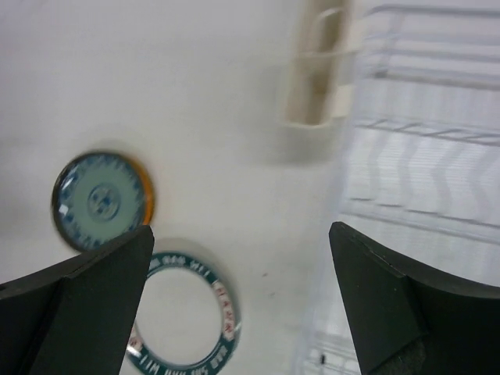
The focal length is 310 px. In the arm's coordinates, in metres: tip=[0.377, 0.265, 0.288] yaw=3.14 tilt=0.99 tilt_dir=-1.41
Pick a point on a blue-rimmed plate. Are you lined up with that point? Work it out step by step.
Blue-rimmed plate: at (183, 321)
Where the gripper would land, going straight down: (298, 222)
Error right in the image ~ -0.162 m
Error up in the image ~ -0.135 m
Image right, in the arm's axes = (cos(yaw), sin(yaw)) = (cos(3.14), sin(3.14)) = (-1.000, 0.002)
Image up, in the arm's axes = (-sin(yaw), cos(yaw)) = (-0.002, -1.000)
Move = error right * image right + error up * image up = -0.162 * (-1.000, 0.002) + (-0.135) * (-0.002, -1.000) = (0.162, 0.135) m
New position = tip + move = (0.377, 0.265) + (0.162, 0.135) = (0.539, 0.400) m
Distance to move = sqrt(0.162**2 + 0.135**2) = 0.211 m
Lined up (within 0.02 m)? 0.211 >= 0.02, so no
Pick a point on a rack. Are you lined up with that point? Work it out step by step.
Rack: at (422, 155)
Where the gripper would land, going straight down: (298, 222)
Error right in the image ~ 0.149 m
Error up in the image ~ 0.077 m
Image right, in the arm's axes = (cos(yaw), sin(yaw)) = (cos(3.14), sin(3.14)) = (-1.000, 0.002)
Image up, in the arm's axes = (-sin(yaw), cos(yaw)) = (-0.002, -1.000)
Move = error right * image right + error up * image up = 0.149 * (-1.000, 0.002) + 0.077 * (-0.002, -1.000) = (-0.149, -0.077) m
New position = tip + move = (0.377, 0.265) + (-0.149, -0.077) = (0.228, 0.188) m
Distance to move = sqrt((-0.149)**2 + (-0.077)**2) = 0.168 m
Lined up (within 0.02 m)? 0.168 >= 0.02, so no
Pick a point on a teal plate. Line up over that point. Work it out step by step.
Teal plate: at (101, 200)
Where the gripper would land, going straight down: (298, 222)
Error right in the image ~ -0.274 m
Error up in the image ~ 0.035 m
Image right, in the arm's axes = (cos(yaw), sin(yaw)) = (cos(3.14), sin(3.14)) = (-1.000, 0.002)
Image up, in the arm's axes = (-sin(yaw), cos(yaw)) = (-0.002, -1.000)
Move = error right * image right + error up * image up = -0.274 * (-1.000, 0.002) + 0.035 * (-0.002, -1.000) = (0.274, -0.036) m
New position = tip + move = (0.377, 0.265) + (0.274, -0.036) = (0.651, 0.229) m
Distance to move = sqrt(0.274**2 + (-0.036)**2) = 0.276 m
Lined up already (within 0.02 m)? 0.276 >= 0.02, so no
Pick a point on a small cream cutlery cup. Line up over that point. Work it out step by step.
Small cream cutlery cup: at (316, 70)
Where the gripper would land, going straight down: (298, 222)
Error right in the image ~ 0.034 m
Error up in the image ~ 0.135 m
Image right, in the arm's axes = (cos(yaw), sin(yaw)) = (cos(3.14), sin(3.14)) = (-1.000, 0.002)
Image up, in the arm's axes = (-sin(yaw), cos(yaw)) = (-0.002, -1.000)
Move = error right * image right + error up * image up = 0.034 * (-1.000, 0.002) + 0.135 * (-0.002, -1.000) = (-0.034, -0.135) m
New position = tip + move = (0.377, 0.265) + (-0.034, -0.135) = (0.343, 0.130) m
Distance to move = sqrt((-0.034)**2 + (-0.135)**2) = 0.139 m
Lined up already (within 0.02 m)? 0.139 >= 0.02, so no
